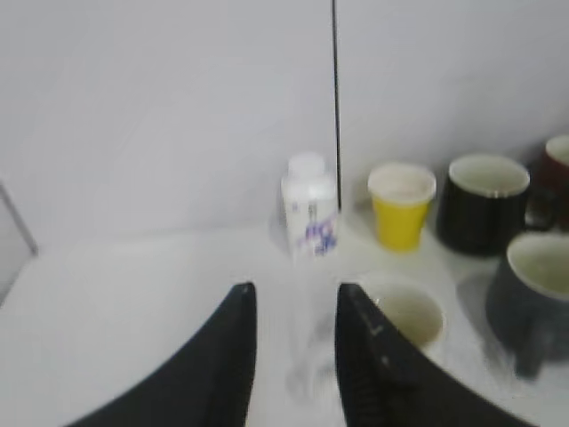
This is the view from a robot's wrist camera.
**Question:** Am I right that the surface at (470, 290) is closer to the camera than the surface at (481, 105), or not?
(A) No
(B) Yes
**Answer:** B

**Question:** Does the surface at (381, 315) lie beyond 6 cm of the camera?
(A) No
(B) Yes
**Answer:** B

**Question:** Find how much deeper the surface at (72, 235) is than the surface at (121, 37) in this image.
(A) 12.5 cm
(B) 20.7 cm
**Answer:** A

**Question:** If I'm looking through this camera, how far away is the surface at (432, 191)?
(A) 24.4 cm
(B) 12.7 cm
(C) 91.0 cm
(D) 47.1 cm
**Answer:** D

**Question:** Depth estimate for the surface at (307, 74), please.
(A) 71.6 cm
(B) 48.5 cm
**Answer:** B

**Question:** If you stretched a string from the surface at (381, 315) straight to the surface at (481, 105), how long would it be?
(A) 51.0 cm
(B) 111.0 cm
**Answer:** A

